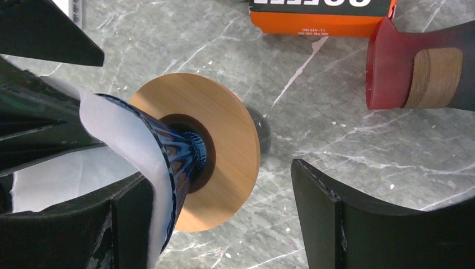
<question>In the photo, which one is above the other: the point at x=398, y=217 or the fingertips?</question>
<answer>the fingertips</answer>
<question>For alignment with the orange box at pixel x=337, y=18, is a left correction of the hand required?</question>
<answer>no</answer>
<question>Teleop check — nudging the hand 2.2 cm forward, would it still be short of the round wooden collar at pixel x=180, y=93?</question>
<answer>yes</answer>
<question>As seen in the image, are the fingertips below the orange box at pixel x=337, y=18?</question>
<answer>yes</answer>
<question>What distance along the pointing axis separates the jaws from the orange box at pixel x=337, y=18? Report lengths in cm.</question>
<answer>14.6 cm</answer>
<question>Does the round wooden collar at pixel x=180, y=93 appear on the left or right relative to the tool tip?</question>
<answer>left</answer>
